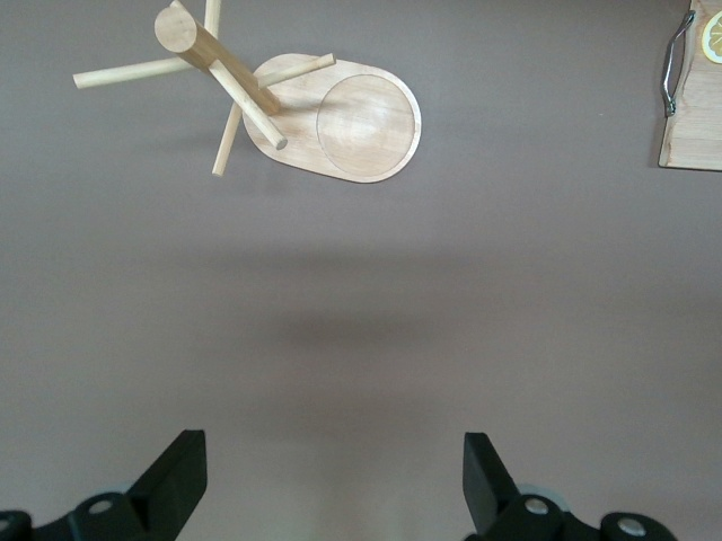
how far away is the surface at x=32, y=23 from the camera in this shot
Answer in m. Leave out the unit.
Answer:
0.504
Looking at this photo, what's the depth of the surface at x=460, y=347 (m)? Leave out the unit.
Answer:
0.607
What depth would a depth sensor at the camera report for the surface at x=428, y=135 (m)? Leave out the unit.
Answer:
0.542
At what distance from the camera does the surface at x=639, y=420 appear (m)? Leave out the unit.
Answer:
0.638
The surface at x=508, y=503 vs the surface at x=265, y=242: is the first one nearer the camera? Write 1 for yes and 0 for no.
Answer:
1
How far does the camera sit from the surface at x=223, y=481 (m)? Leave out the unit.
Answer:
0.649
